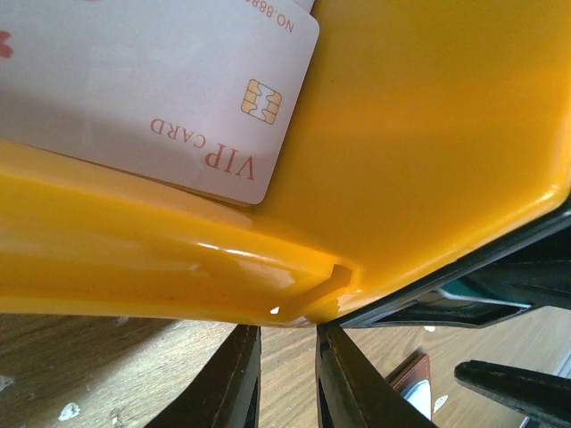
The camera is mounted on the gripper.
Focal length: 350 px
Does the camera see the spot at <362, 23> from a shorter distance than the spot at <464, 233>? Answer yes or no. -> no
Find the depth of the spot at <350, 125>. Report lengths in centimetres. A rough figure will do. -> I'd say 9 cm.
Looking at this photo, what's the depth of the spot at <304, 60>? Report lengths in centimetres. A rough figure will do. -> Approximately 10 cm.
I'm wondering how far the spot at <79, 400> is from the spot at <304, 60>. Report lengths in centimetres. A rough figure will do. -> It comes to 11 cm.
The spot at <350, 125> to the spot at <427, 155>, how far? Report lengths in centimetres. A rough figure will do. -> It comes to 2 cm.
How far is the spot at <79, 400> from me, looking through this camera? Report lengths in centimetres. A rough figure will do. -> I'd say 9 cm.
The spot at <427, 155> — depth? Report lengths in centimetres. A rough figure will do. -> It's roughly 7 cm from the lens.
The spot at <398, 240> — depth? Report lengths in centimetres. A rough figure will do. -> 7 cm or so.
